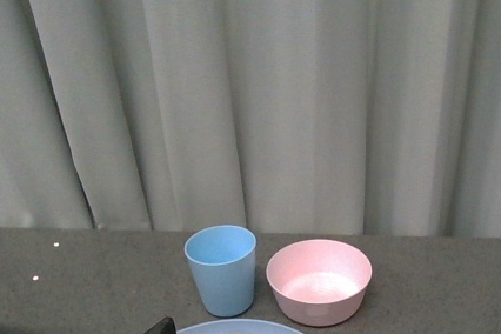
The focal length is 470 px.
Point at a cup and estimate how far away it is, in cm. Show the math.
Location: (220, 253)
Opposite edges: (192, 271), (254, 271)
Size in pixels = 254 - 192 = 62 px
Physical size: about 6.6 cm
Distance = focal length * physical size / size in pixels = 470 * 6.6 / 62 = 50.0 cm
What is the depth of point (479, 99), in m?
0.60
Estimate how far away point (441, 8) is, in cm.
52.1
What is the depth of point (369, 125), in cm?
62.0
